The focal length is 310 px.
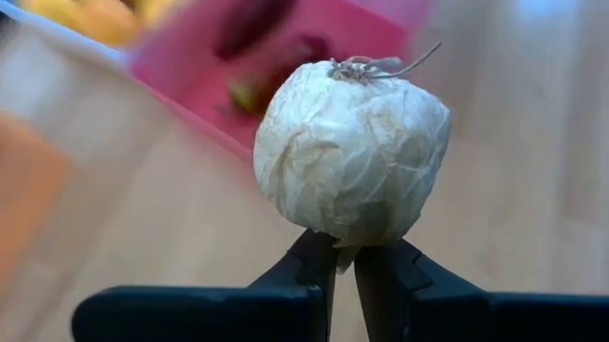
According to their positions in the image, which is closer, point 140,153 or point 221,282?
point 221,282

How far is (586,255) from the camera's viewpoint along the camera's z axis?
10.58 inches

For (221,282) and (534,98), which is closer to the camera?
(221,282)

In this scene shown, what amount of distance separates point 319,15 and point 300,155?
33.1 cm

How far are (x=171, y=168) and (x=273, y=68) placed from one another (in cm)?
14.5

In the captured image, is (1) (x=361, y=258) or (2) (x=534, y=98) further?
(2) (x=534, y=98)

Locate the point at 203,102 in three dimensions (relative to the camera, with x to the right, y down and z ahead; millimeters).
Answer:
(-103, -70, 318)

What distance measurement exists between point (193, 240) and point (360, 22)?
293 millimetres

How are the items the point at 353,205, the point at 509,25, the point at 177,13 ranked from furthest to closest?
the point at 509,25, the point at 177,13, the point at 353,205

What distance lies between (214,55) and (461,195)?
0.290 meters

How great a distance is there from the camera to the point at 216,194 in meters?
0.286

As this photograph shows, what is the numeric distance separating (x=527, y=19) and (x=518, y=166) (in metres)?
0.189

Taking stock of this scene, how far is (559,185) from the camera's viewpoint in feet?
0.950

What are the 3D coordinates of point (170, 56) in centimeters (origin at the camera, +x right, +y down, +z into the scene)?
(-13.7, -11.7, 31.7)

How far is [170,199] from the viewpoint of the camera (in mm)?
285

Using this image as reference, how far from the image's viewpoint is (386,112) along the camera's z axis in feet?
0.251

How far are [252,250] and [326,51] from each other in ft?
0.726

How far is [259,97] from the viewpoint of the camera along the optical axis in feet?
1.024

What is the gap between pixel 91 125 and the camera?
0.310 meters

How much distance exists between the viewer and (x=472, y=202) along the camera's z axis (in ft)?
0.932

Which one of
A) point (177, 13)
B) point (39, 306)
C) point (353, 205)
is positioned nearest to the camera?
point (353, 205)

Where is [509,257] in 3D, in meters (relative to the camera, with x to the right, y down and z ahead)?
(0.180, 0.076, 0.268)

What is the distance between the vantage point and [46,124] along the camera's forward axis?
0.309m
